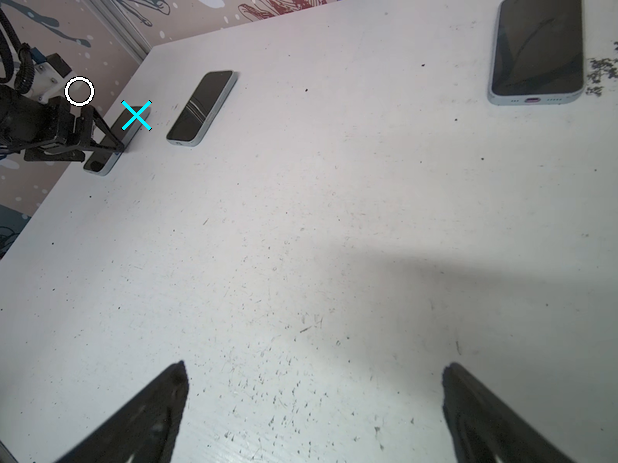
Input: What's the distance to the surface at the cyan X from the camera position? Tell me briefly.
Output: Estimated at 50.3 centimetres.
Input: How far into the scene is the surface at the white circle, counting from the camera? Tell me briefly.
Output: 60.1 centimetres from the camera.
